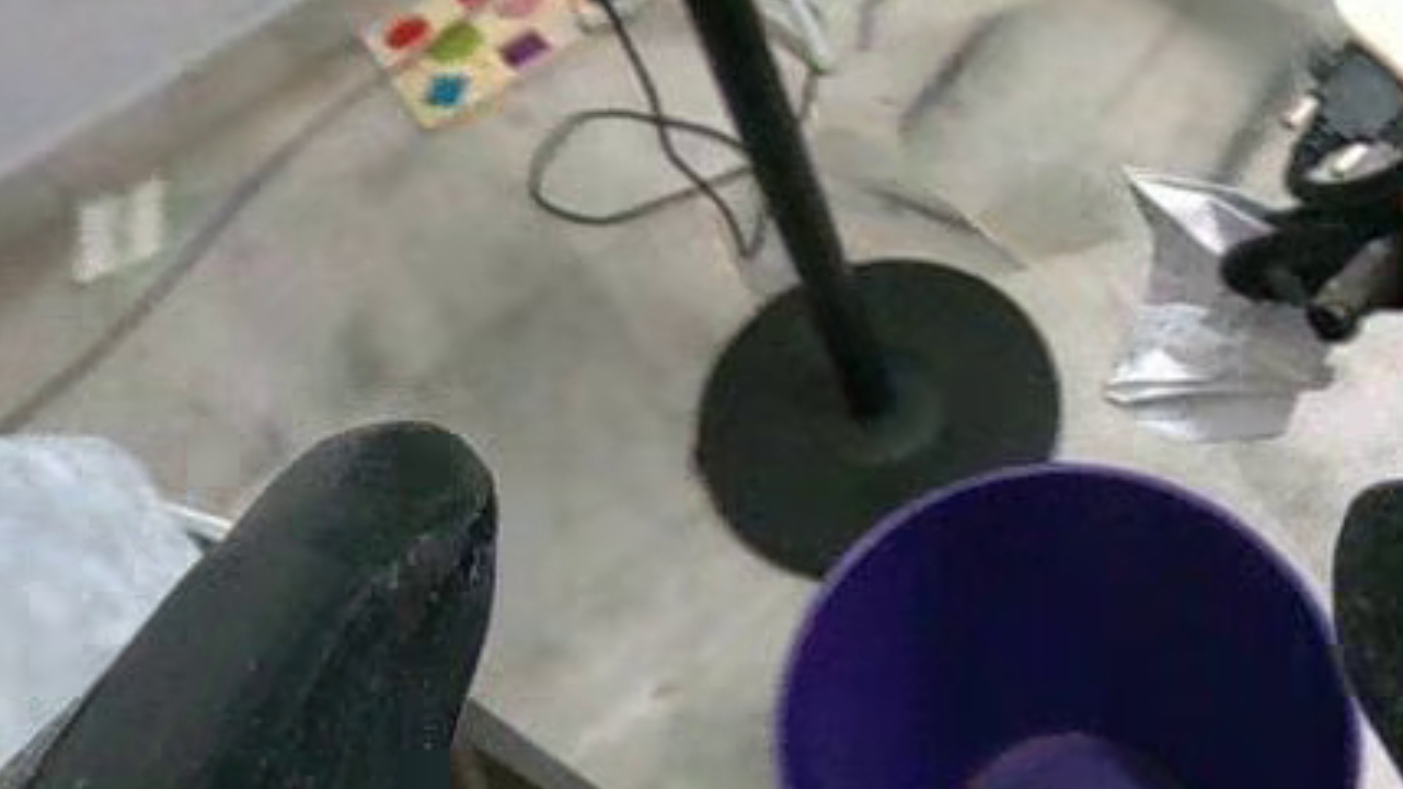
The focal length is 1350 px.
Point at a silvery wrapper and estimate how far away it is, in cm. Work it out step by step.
Position in the image: (1217, 366)
Opposite edges: (1211, 438), (1237, 196)
Span in the image = sqrt((1237 - 1211)^2 + (438 - 196)^2) = 243 px
Actual span ≈ 8.2 cm
Depth = focal length * actual span / span in the image = 1350 * 8.2 / 243 = 45.6 cm
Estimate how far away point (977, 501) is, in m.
0.70
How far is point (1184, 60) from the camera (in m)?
1.21
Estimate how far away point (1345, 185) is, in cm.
33.6
